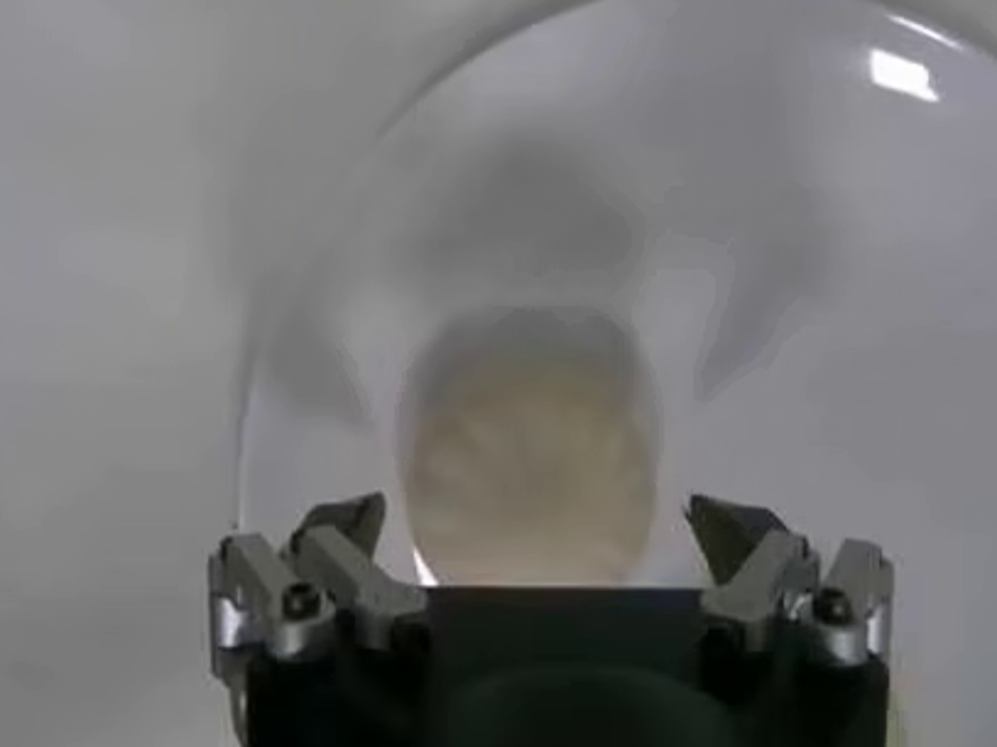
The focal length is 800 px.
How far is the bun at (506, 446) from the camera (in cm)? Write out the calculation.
Actual size ≈ 8.1 cm
Endpoints: (405, 446), (652, 446)
Size in pixels = 652 − 405 = 247 px
Distance = focal length × actual size ÷ size in pixels = 800 × 8.1 ÷ 247 = 26.2 cm
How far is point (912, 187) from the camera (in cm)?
26.4
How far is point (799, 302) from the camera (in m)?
0.268
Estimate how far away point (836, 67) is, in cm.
25.1
